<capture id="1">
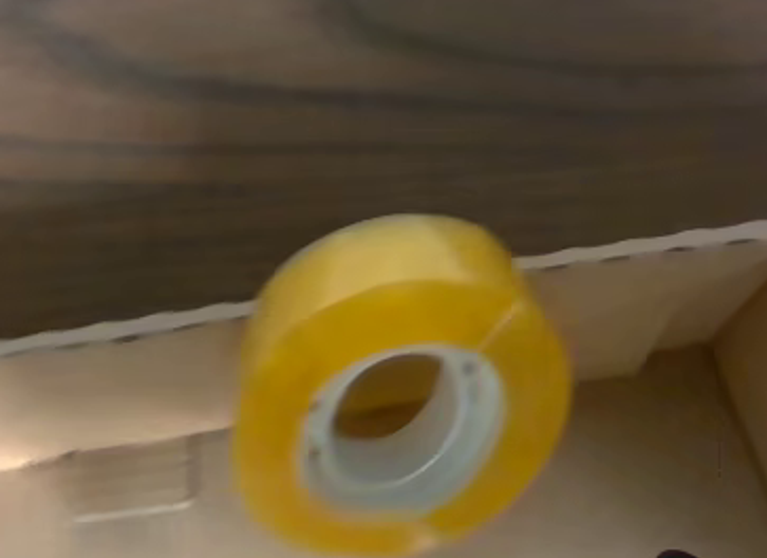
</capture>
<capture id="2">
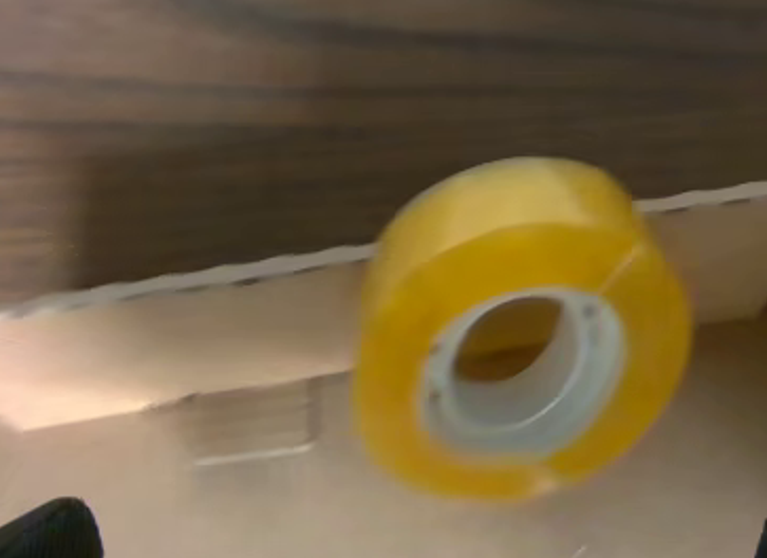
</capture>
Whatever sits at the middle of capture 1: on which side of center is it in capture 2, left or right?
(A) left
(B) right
(B)
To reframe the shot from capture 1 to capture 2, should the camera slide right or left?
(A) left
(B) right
(A)
